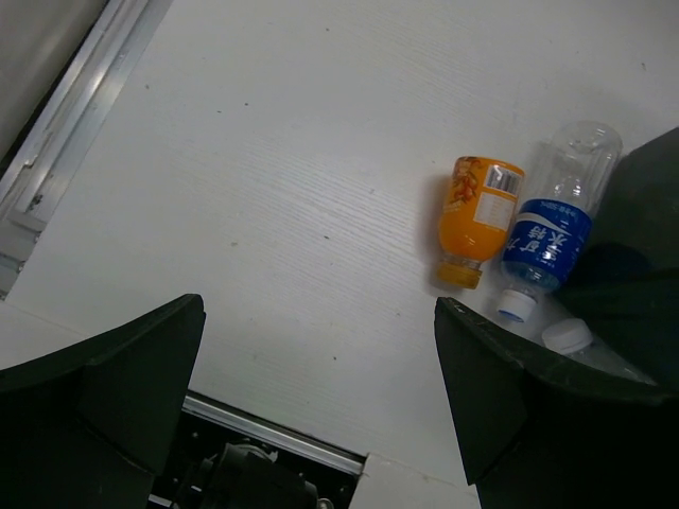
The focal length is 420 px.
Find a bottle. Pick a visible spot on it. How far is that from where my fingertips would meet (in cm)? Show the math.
Where the fingertips would meet: at (316, 305), depth: about 14.9 cm
Bottle: at (553, 225), depth: about 37.9 cm
Ahead = object depth - fingertip depth = 37.9 - 14.9 = 23.0 cm
Right of the fingertips: about 20.9 cm
Down from the fingertips: about -4.7 cm
Distance = sqrt(ahead^2 + right^2 + down^2) = sqrt(23.0^2 + 20.9^2 + (-4.7)^2) = 31.4 cm
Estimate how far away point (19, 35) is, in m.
0.361
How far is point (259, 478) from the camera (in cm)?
24.8
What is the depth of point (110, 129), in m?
0.381
